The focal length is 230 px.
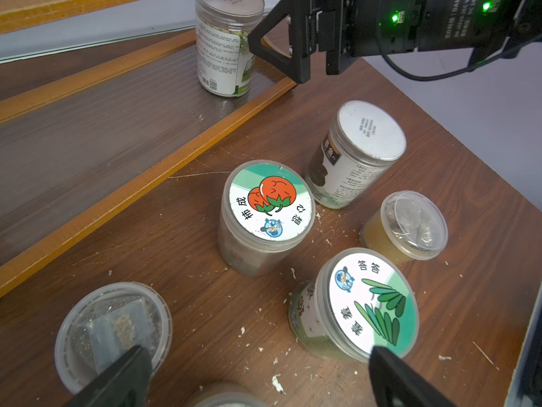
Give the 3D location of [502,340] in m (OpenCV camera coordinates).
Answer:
(0.301, 0.167, 0.308)

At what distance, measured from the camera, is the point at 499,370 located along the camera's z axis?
286mm

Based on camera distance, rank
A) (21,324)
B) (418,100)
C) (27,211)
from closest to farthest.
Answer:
(21,324) < (27,211) < (418,100)

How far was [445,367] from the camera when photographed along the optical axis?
26.7cm

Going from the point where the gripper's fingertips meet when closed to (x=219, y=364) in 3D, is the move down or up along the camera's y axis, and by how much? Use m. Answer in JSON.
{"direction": "down", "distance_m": 0.085}

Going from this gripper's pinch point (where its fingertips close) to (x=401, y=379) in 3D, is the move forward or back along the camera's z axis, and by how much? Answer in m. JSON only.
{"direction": "back", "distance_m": 0.021}

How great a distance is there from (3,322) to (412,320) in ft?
1.113

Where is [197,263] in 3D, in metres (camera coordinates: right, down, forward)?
(-0.080, 0.061, 0.240)

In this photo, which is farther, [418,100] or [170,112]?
[418,100]

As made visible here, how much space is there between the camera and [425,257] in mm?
261

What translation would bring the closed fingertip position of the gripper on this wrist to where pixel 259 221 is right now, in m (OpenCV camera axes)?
(-0.004, -0.041, 0.096)

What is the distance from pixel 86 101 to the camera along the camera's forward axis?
29.6 cm

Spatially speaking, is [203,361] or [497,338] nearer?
[203,361]

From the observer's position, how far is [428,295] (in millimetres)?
307

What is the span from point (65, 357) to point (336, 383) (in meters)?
0.231

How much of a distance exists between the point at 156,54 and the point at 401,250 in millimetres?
439

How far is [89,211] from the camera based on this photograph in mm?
217

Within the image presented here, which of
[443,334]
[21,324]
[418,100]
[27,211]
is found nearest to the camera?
[21,324]

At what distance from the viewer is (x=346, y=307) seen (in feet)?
0.574

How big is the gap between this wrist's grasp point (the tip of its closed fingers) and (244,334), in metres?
0.147

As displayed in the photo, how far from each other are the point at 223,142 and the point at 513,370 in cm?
46.1

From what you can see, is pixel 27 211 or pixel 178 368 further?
pixel 27 211

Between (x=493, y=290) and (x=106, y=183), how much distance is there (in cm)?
53.4

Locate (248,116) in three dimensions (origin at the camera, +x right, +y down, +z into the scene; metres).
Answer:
(-0.034, -0.118, 0.339)

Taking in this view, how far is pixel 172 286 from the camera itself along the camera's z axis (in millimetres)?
222

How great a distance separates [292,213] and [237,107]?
224 mm

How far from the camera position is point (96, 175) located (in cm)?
25.2
